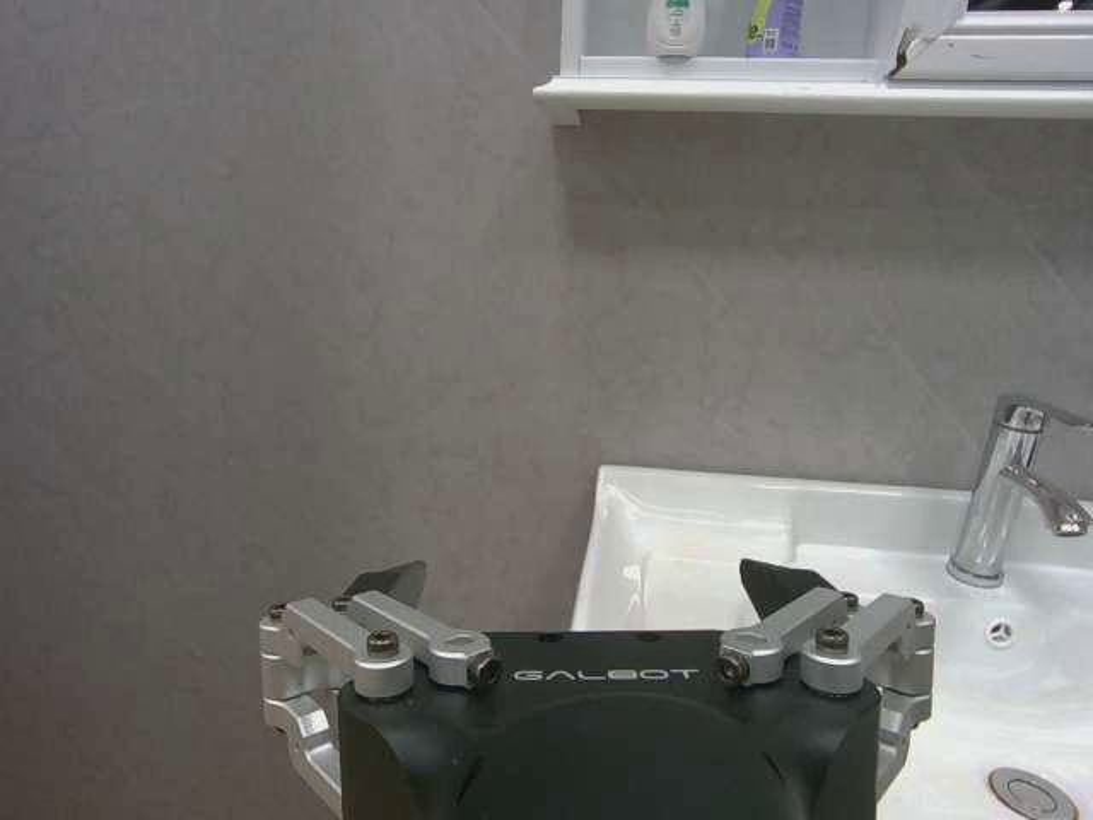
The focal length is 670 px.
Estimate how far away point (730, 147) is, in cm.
66.4
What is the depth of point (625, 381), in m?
0.744
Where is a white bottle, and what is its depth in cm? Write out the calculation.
Pixel: (677, 26)
Edge pixels: (648, 29), (704, 29)
Size in pixels = 704 - 648 = 56 px
Physical size ~ 4.8 cm
Distance = focal length * physical size / size in pixels = 670 * 4.8 / 56 = 57.4 cm
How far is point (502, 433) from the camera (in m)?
0.779
